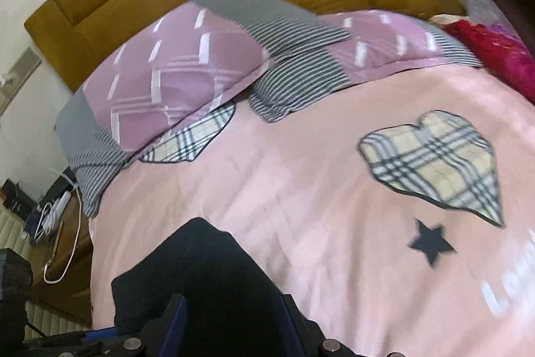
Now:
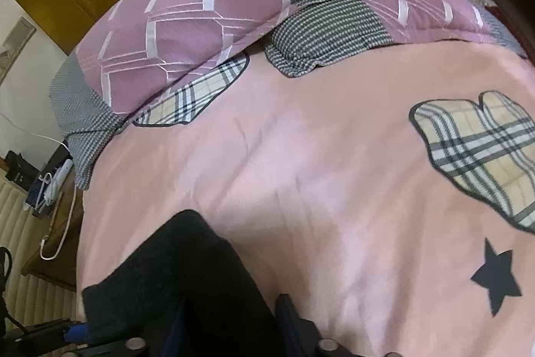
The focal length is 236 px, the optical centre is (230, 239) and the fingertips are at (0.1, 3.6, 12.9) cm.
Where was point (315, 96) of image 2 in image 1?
[289, 136]
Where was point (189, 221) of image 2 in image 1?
[200, 224]
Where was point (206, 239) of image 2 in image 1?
[215, 238]
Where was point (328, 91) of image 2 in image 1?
[298, 132]
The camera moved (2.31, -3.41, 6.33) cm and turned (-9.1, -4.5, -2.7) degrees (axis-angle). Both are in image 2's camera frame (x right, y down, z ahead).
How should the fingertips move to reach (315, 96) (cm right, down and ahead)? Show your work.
In image 1: (289, 136)
Lens distortion: too large to triangulate
Depth by eye ≈ 18.2 cm
Right of the camera ≈ 7.9 cm
Down from the camera ≈ -13.4 cm
Offset = (right, down, depth) − fingertips = (7.9, -13.4, 18.2) − (0.1, 3.6, 12.9) = (7.8, -17.0, 5.3) cm
Between the fingers? no
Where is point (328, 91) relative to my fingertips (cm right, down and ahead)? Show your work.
In image 1: (298, 132)
Lens distortion: too large to triangulate
Depth by eye ≈ 17.8 cm
Right of the camera ≈ 9.2 cm
Down from the camera ≈ -14.0 cm
Offset = (right, down, depth) − fingertips = (9.2, -14.0, 17.8) − (0.1, 3.6, 12.9) = (9.1, -17.6, 4.9) cm
Between the fingers? no
